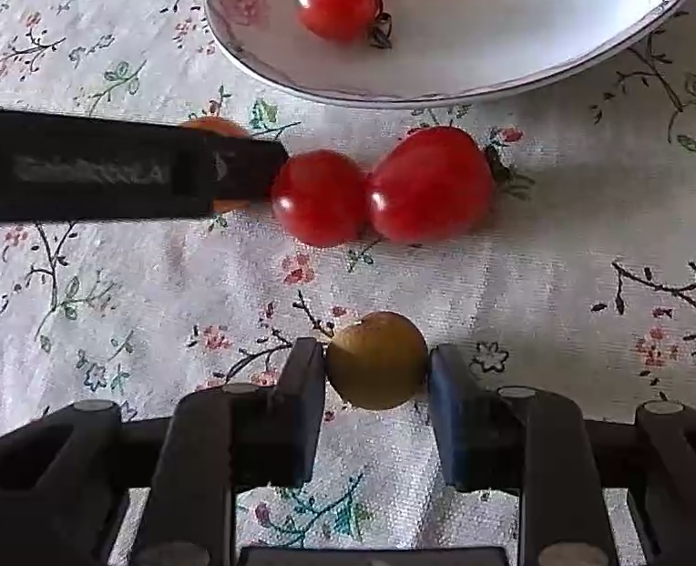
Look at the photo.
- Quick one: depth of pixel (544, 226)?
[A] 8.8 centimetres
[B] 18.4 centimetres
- B
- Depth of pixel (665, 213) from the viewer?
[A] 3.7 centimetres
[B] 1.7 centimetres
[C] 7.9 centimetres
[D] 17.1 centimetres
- D
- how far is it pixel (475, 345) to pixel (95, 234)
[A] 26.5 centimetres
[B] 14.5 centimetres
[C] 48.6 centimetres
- B
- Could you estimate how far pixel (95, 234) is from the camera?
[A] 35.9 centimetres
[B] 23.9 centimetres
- B
